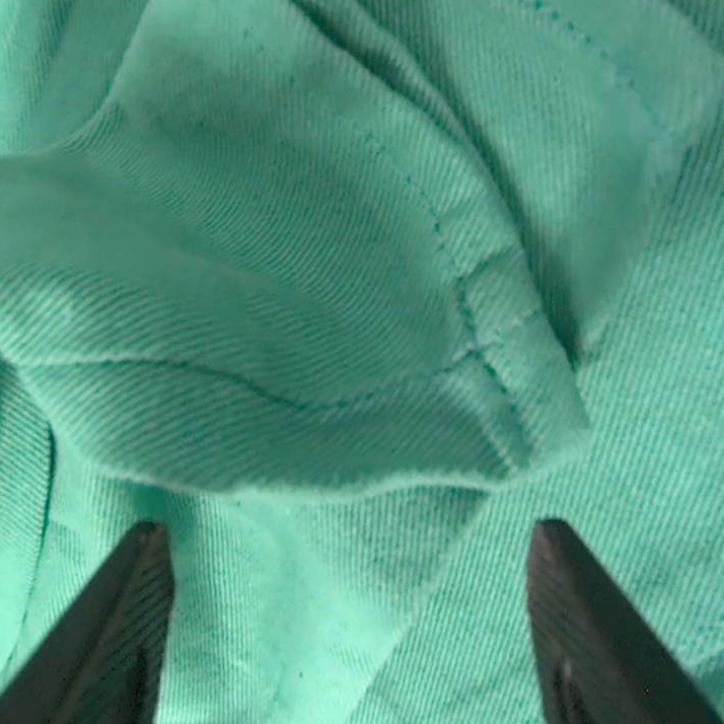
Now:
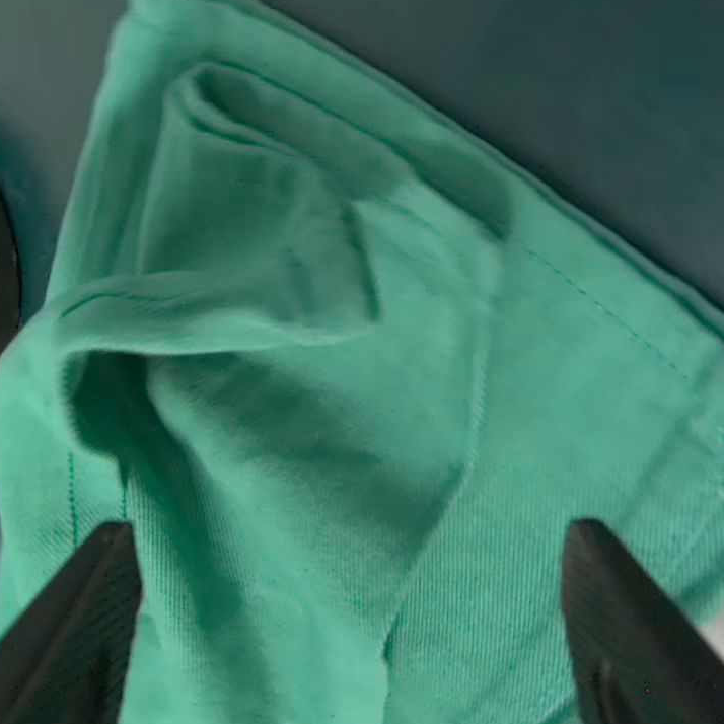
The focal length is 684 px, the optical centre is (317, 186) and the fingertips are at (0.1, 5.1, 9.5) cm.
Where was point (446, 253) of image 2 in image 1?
[588, 78]
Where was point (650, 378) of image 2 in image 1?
out of view
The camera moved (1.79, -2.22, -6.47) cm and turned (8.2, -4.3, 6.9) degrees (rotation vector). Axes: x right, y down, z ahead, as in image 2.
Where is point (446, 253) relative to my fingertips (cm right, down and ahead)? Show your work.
In image 1: (588, 78)
Lens distortion: small
Without the rotation = (588, 78) rotated by (-8.2, 4.3, -6.9) degrees = (635, 139)
Shift in x = 635 - 446 = 189 px
Pixels from centre = 635 - 317 = 318 px
Depth = (focal length * move right - pixels from centre * move ahead) / shift = (684 * 1.79 - 318 * (-6.47)) / 189 = (1224.36 - (-2057.46)) / 189 = 3281.82 / 189 = 17.4 cm
Right of the camera = (x - centre x) * depth / focal length = (446 - 317) * 17.4 / 684 = 3.3 cm
Down from the camera = (y - centre y) * depth / focal length = (253 - 186) * 17.4 / 684 = 1.7 cm
Offset = (right, down, depth) - fingertips = (3.3, 1.7, 17.4) - (0.1, 5.1, 9.5) = (3.2, -3.4, 7.9) cm
Would closing now pinch that exact spot? no
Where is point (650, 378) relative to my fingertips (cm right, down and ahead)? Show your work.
In image 1: out of view, so can't triangulate
Depth ≈ 15.7 cm
Right of the camera ≈ 7.7 cm
Down from the camera ≈ 4.1 cm
Offset = (right, down, depth) - fingertips = (7.7, 4.1, 15.7) - (0.1, 5.1, 9.5) = (7.6, -1.0, 6.2) cm
Would closing now pinch that exact spot? no
